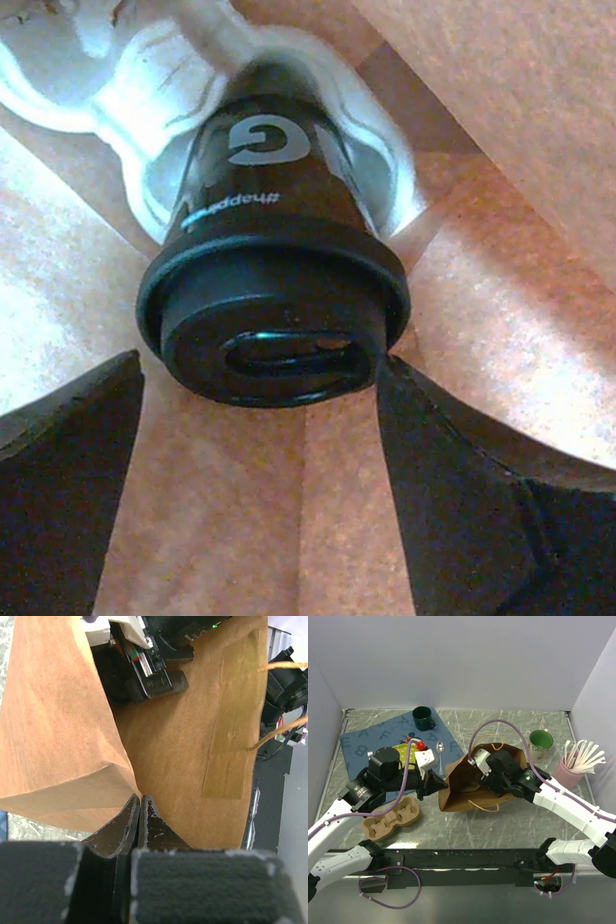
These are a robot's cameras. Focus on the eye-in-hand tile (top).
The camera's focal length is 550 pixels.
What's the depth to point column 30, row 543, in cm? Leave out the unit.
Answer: 8.3
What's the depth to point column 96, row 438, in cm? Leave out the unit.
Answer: 11.3
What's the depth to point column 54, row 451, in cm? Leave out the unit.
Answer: 9.2
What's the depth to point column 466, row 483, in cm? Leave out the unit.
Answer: 8.1
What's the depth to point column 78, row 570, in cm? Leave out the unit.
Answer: 10.3
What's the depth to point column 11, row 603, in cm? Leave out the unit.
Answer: 7.8
